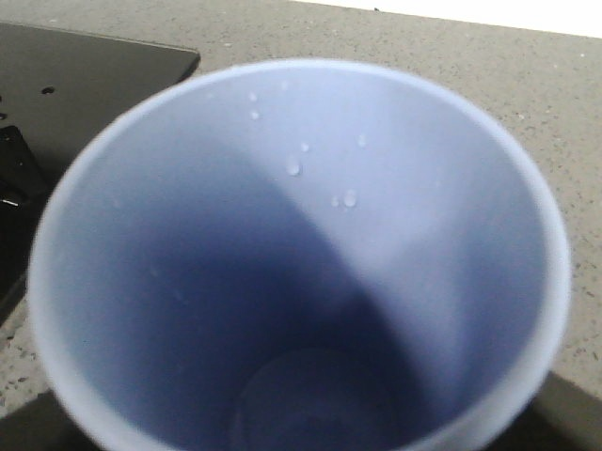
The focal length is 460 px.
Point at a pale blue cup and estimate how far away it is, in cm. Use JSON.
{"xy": [306, 256], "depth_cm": 14.0}
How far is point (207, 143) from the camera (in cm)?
10.7
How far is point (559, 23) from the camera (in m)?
0.352
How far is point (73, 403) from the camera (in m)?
0.062
